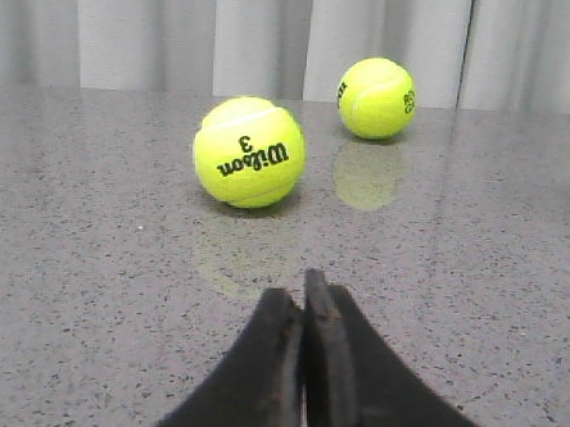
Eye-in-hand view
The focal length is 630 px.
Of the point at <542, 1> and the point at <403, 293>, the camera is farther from the point at <542, 1>.
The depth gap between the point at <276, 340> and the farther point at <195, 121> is 47.9cm.
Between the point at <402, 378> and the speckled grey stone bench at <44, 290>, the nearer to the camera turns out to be the point at <402, 378>.
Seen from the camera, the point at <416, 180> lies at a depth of 45.4cm.
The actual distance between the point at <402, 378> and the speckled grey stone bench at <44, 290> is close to 25.4cm.
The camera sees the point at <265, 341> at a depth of 9.8cm.
